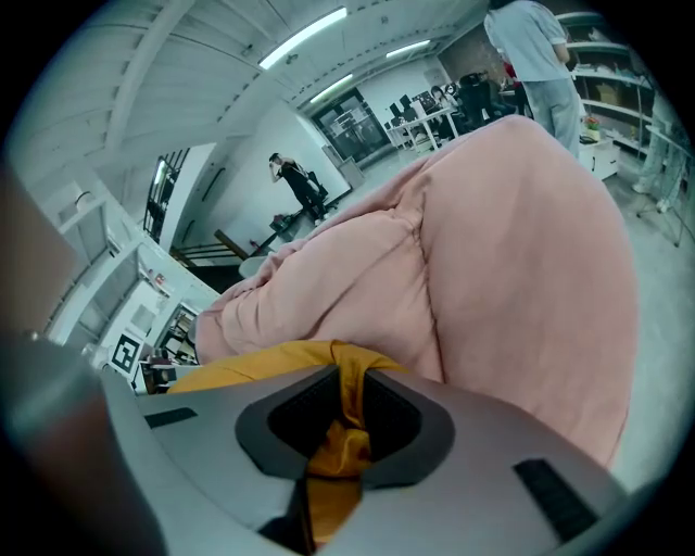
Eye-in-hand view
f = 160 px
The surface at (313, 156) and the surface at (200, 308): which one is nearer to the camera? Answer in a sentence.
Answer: I'd say the surface at (200, 308).
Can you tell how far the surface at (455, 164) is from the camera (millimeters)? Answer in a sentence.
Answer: I'd estimate 87 mm.
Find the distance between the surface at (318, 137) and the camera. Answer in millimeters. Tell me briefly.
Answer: Around 3176 mm.
